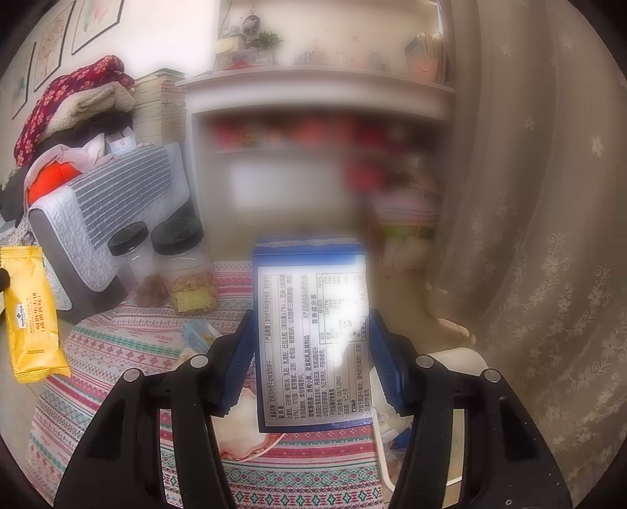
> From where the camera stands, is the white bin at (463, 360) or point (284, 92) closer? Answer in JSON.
{"estimate": "white bin at (463, 360)"}
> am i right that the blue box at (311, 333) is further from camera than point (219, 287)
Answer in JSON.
{"estimate": false}
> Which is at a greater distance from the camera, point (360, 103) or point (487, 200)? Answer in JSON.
{"estimate": "point (360, 103)"}
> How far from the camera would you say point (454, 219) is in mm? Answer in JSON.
{"estimate_mm": 673}
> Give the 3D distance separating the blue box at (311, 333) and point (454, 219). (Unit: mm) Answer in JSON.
{"estimate_mm": 737}
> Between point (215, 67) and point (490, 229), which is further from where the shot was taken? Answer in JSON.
{"estimate": "point (215, 67)"}
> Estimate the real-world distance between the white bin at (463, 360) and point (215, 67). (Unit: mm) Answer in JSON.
{"estimate_mm": 1226}
